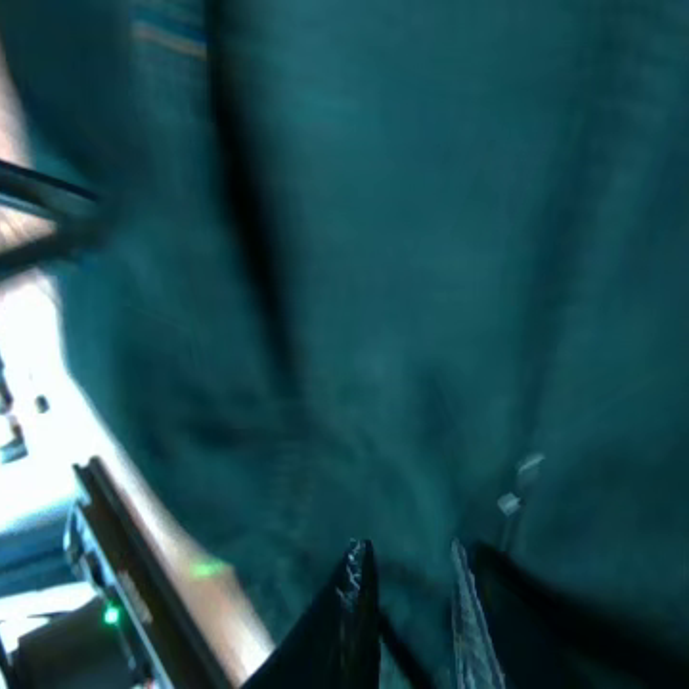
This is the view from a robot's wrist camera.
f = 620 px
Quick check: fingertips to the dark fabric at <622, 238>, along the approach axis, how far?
14 millimetres from the fingertips.
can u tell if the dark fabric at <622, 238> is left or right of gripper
Confirmed: right.
